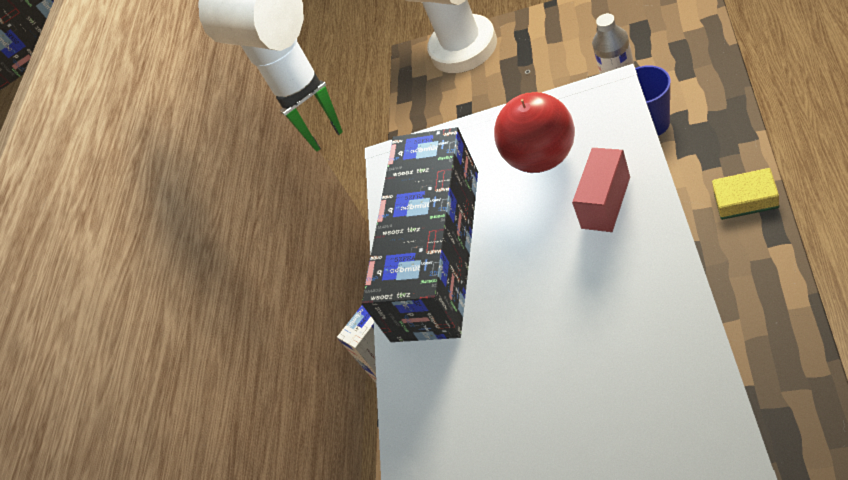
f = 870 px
- Is the bottle seen at (611, 45) nearer the camera than the box seen at (423, 238), or is it the reverse?
= box
- Distance of the sponge seen at (746, 194) from the lens (feet)? A rough figure will do. Number only.
= 4
- depth of pixel (626, 228)
Answer in feet. A rough figure will do. Number only.
= 3
- Depth to pixel (585, 20), please. Answer in feet. A rough figure will do. Number only.
= 6
- How distant is the box seen at (423, 238) from the sponge seen at (746, 194) (feet)? A rough figure will do. Number only.
= 2
- Please give distance of the bottle seen at (611, 45) from pixel (75, 355). Answer in feet. A rough figure will do. Number only.
= 3
- How far apart, point to point, are pixel (483, 19) and the block seen at (601, 189) (feet)? A rough figure will do. Number only.
= 3
